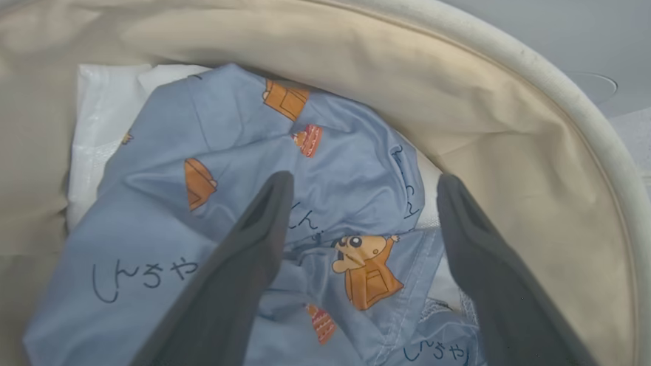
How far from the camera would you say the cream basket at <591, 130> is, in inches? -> Estimated at 5.9 inches.
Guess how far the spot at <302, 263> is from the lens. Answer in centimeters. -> Roughly 21.2 centimeters.
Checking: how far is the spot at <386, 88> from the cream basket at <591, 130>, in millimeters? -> Approximately 104 millimeters.
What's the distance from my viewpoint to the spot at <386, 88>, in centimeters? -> I'd estimate 19.8 centimeters.
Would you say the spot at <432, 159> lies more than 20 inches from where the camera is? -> No.
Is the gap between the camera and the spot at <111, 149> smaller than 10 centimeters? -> No.
